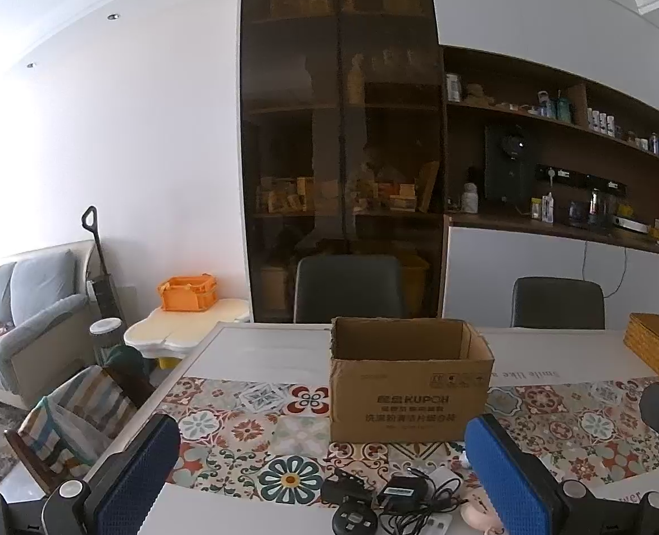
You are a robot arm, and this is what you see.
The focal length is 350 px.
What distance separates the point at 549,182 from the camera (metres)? The depth is 1.52m.
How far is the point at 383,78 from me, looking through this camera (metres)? Close to 1.28m.
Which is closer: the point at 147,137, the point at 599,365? The closer one is the point at 599,365.
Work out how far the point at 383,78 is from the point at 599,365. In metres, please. approx 1.28m
